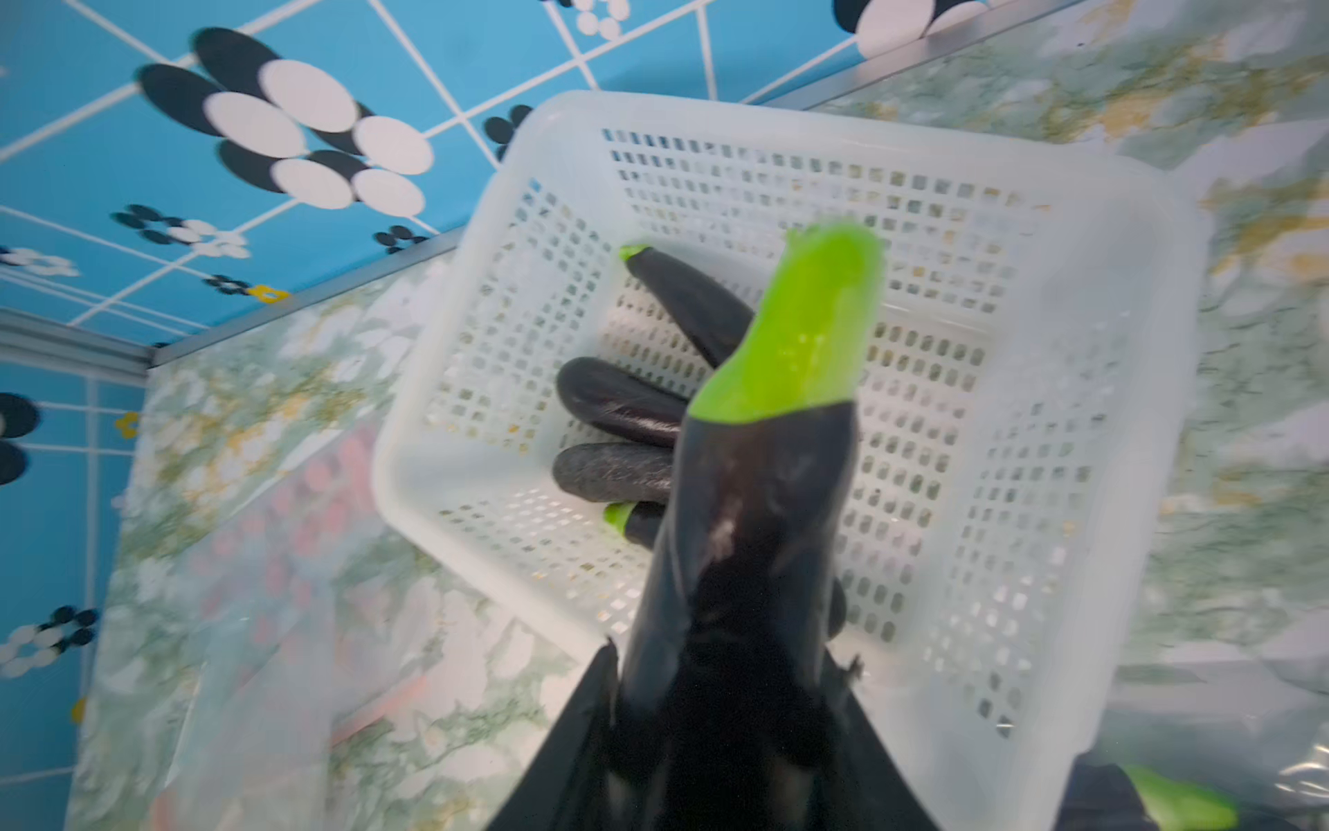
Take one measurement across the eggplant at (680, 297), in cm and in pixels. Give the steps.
Actual span ≈ 3.4 cm
Opposite edges: (666, 310), (707, 275)
Span in pixels = √((707 − 666)² + (310 − 275)²) = 54 px
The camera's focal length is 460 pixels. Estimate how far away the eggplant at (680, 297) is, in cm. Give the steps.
Depth = focal length × actual span / span in pixels = 460 × 3.4 / 54 = 29.0 cm
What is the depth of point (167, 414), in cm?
51.2
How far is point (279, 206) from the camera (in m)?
0.422
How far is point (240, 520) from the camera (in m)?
0.440
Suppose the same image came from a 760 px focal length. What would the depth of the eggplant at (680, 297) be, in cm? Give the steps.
Depth = focal length × actual span / span in pixels = 760 × 3.4 / 54 = 47.9 cm
